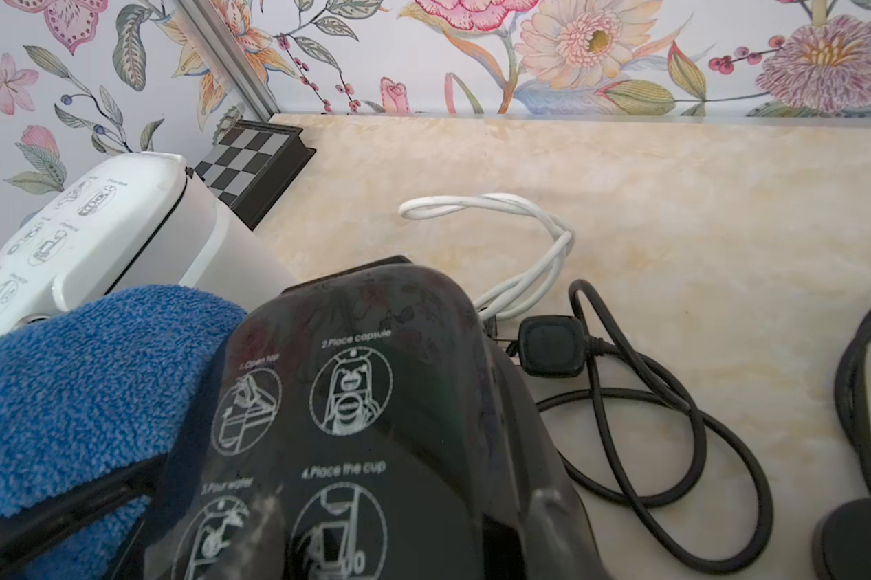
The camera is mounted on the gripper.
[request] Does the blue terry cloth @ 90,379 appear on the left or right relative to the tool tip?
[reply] Left, no doubt.
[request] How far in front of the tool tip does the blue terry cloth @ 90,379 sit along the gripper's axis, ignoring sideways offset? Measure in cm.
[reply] 4.6 centimeters in the pointing direction.
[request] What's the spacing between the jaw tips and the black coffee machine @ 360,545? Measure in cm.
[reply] 1.2 centimeters from the fingertips.
